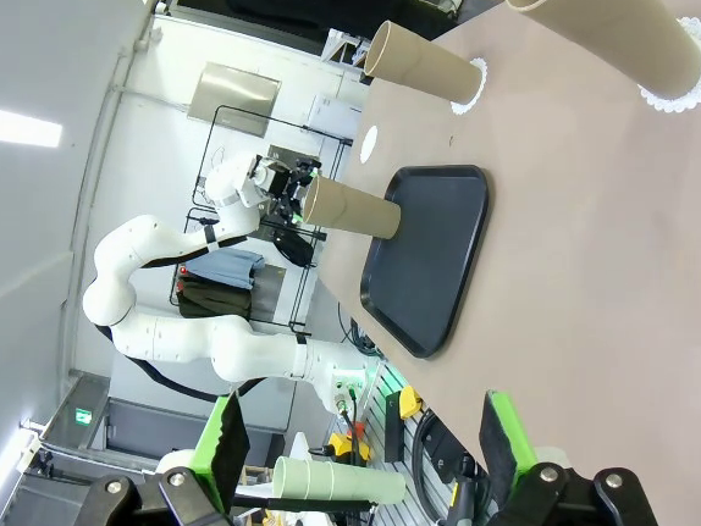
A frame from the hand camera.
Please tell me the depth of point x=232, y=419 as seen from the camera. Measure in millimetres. 132 millimetres
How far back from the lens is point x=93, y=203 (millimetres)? 3954 millimetres
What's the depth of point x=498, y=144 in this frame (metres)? 0.526 metres
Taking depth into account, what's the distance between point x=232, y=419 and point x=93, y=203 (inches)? 183.0 inches
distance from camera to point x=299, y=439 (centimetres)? 132.5 centimetres
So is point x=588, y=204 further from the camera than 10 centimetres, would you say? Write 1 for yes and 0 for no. 1
